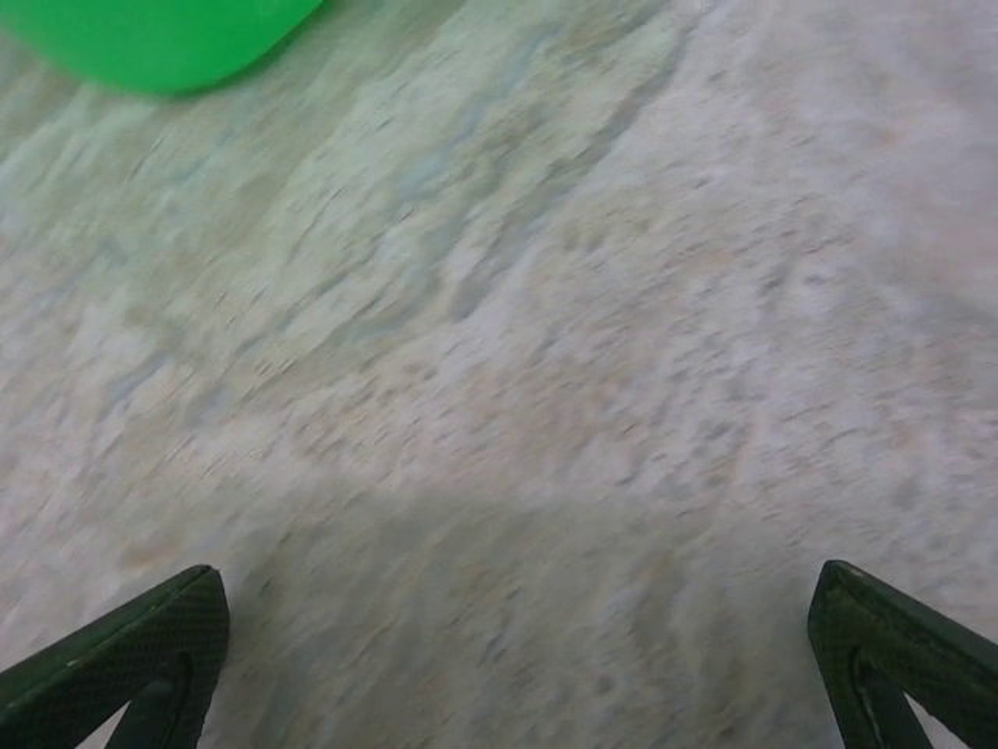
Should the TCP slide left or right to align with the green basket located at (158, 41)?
Left.
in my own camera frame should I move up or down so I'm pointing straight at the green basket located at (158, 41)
Up.
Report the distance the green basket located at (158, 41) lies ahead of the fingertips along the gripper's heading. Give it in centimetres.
About 6.5 cm.
